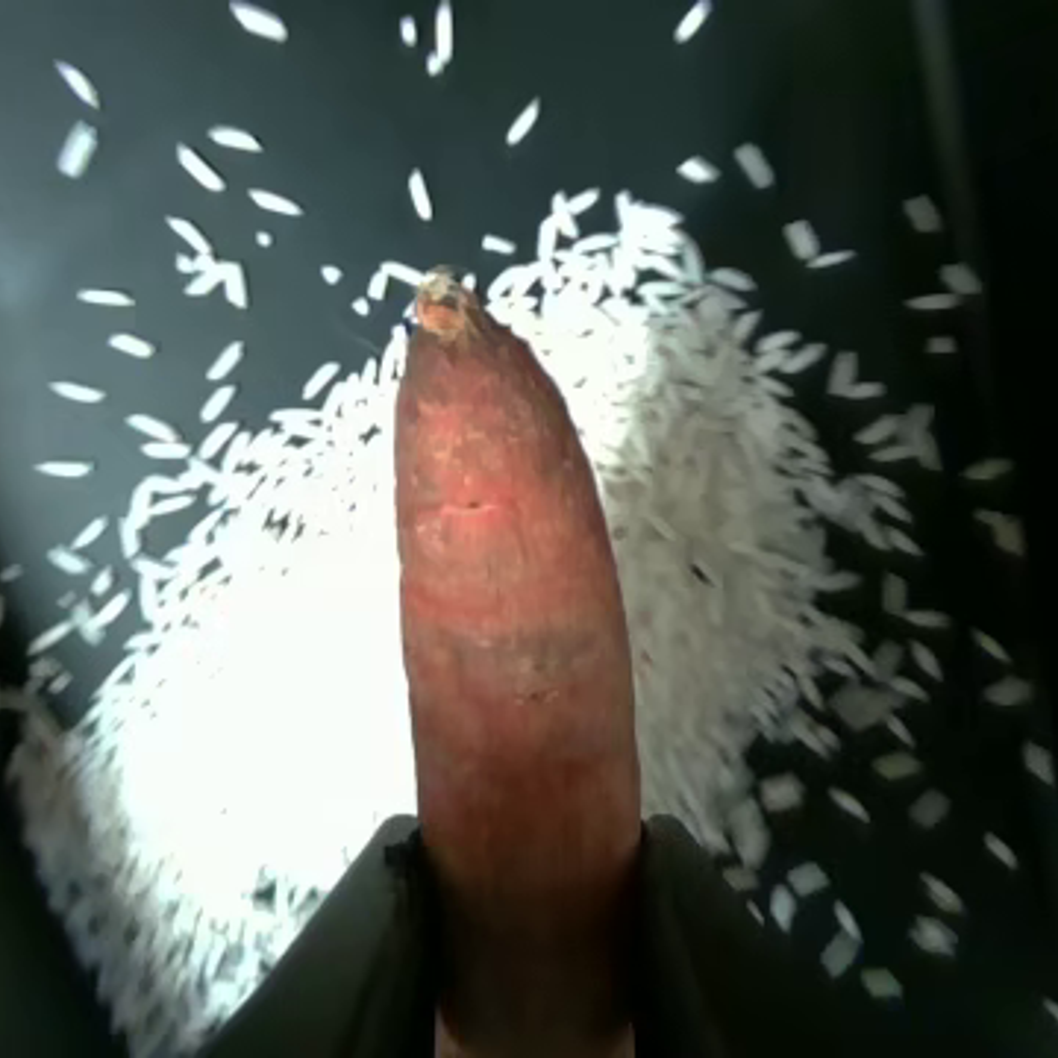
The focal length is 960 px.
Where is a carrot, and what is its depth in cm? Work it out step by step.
Location: (521, 692)
Endpoints: (406, 673), (628, 653)
Apparent size = sqrt((628 - 406)^2 + (673 - 653)^2) = 223 px
True size: about 1.9 cm
Depth = focal length * true size / apparent size = 960 * 1.9 / 223 = 8.2 cm
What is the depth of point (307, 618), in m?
0.146
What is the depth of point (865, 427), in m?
0.150
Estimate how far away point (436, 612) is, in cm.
7.8
